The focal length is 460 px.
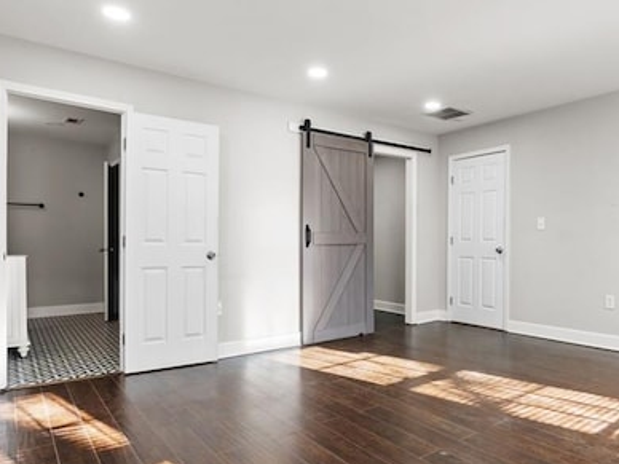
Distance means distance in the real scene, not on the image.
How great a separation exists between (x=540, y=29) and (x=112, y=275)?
5.93 metres

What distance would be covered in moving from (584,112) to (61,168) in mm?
7062

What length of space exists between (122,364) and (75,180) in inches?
175

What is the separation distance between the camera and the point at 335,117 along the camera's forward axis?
17.1 ft

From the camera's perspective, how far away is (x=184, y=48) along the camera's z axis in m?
3.69

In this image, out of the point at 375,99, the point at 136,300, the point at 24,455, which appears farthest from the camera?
the point at 375,99

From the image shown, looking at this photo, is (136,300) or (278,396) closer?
(278,396)

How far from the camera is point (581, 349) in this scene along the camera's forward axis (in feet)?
13.8

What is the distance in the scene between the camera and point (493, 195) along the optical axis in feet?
17.7

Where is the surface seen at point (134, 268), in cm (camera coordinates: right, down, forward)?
(-138, 30, 392)

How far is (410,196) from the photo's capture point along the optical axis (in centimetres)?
595

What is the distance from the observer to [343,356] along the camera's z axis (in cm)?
428

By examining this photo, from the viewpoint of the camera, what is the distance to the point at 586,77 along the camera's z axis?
3859mm

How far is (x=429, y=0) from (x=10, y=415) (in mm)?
3592

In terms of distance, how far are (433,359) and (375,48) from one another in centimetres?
267

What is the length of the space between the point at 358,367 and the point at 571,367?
1.81 m

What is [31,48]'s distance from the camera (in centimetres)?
372

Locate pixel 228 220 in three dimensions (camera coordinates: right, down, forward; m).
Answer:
(-0.74, -0.10, 4.50)

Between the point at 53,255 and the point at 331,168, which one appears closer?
the point at 331,168

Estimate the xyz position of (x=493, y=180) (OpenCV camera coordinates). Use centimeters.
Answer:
(225, -62, 540)

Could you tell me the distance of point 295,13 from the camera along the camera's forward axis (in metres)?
3.06

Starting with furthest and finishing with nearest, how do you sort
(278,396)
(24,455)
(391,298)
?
(391,298) → (278,396) → (24,455)

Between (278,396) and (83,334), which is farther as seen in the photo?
(83,334)
